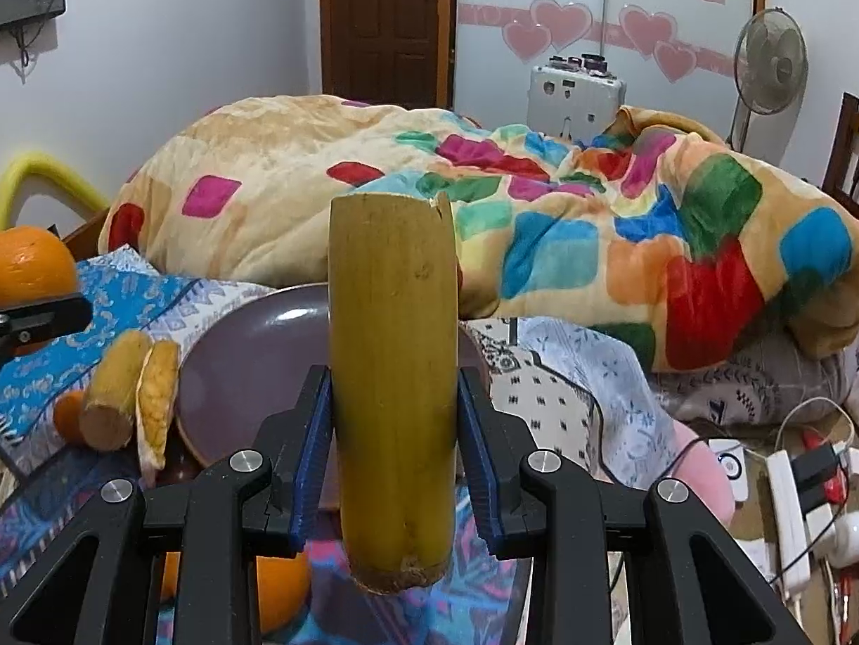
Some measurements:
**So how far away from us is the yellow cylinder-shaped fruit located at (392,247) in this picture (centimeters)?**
Roughly 9.9 cm from the viewpoint.

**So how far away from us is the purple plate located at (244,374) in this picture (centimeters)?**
Roughly 27.4 cm from the viewpoint.

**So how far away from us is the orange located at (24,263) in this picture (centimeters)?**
Roughly 14.0 cm from the viewpoint.

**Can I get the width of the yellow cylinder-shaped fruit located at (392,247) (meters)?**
It's about 0.030 m across.

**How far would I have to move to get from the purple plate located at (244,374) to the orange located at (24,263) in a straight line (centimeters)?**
16.4 cm or so.

